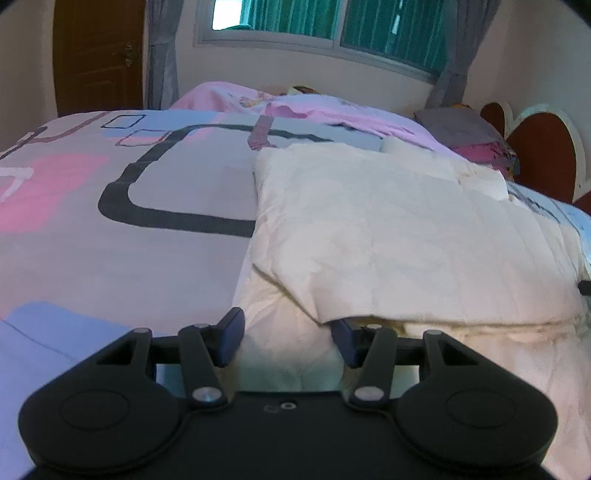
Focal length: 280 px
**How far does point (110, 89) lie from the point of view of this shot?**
130.7 centimeters

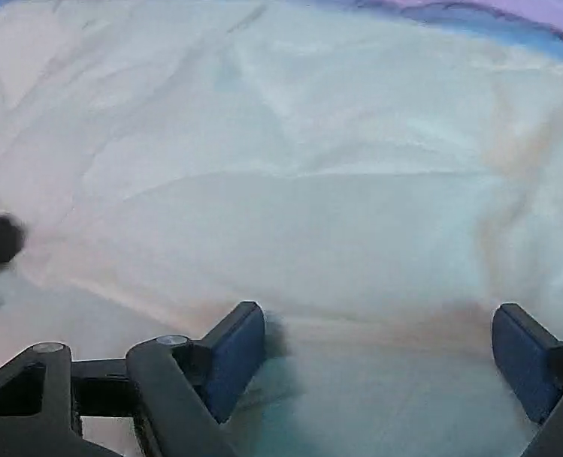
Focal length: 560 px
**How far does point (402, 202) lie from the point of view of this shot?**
14.5 centimeters

